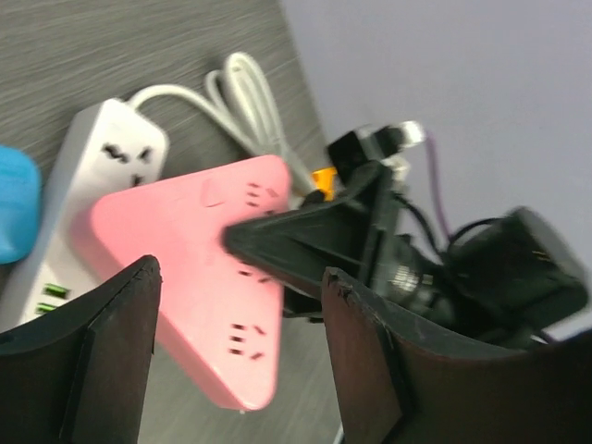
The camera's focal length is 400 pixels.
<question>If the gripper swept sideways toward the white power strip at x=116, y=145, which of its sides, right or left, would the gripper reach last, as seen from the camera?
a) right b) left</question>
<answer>b) left</answer>
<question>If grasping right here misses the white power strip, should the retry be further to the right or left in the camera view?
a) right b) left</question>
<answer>b) left</answer>
